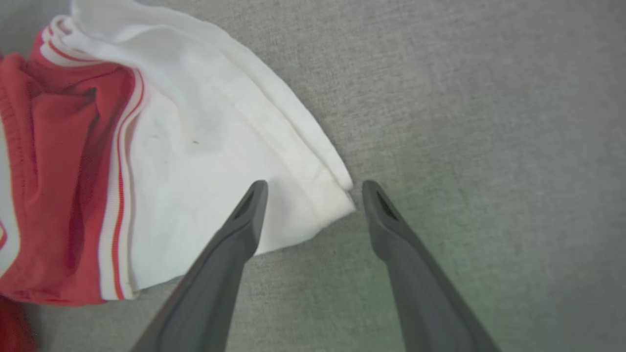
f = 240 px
deeper object, pixel (x=513, y=63) vs pixel (x=403, y=225) ... Pixel (x=513, y=63)
pixel (x=65, y=172) depth estimate ... 0.11 m
depth to pixel (x=111, y=328) ... 0.13 m
pixel (x=494, y=197) distance to camera ... 0.10 m
point-to-point distance pixel (x=111, y=328)–pixel (x=403, y=225) ... 0.17 m
pixel (x=178, y=88) camera depth ... 0.11 m
pixel (x=80, y=259) camera distance ... 0.12 m
